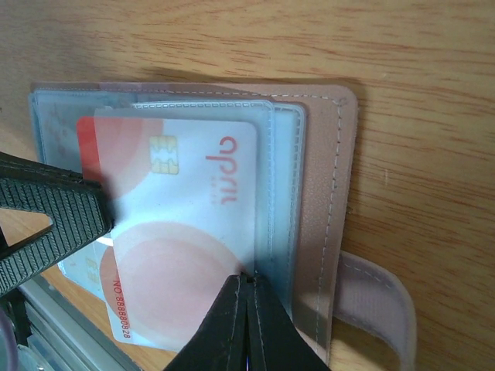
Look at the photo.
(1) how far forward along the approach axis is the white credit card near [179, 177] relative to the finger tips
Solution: Approx. 1.1 centimetres.
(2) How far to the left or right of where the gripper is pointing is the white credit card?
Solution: 2.0 centimetres left.
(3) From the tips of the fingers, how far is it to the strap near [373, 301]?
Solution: Approx. 3.7 centimetres.
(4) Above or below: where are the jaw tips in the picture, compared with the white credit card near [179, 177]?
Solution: Below.
